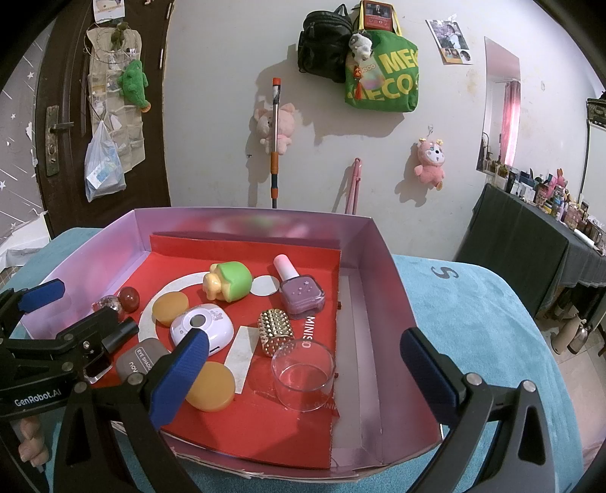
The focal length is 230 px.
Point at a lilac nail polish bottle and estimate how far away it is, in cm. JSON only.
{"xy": [302, 293], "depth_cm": 20.4}
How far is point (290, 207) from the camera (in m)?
1.201
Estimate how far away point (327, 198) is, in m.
1.156
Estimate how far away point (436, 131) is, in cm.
88.2
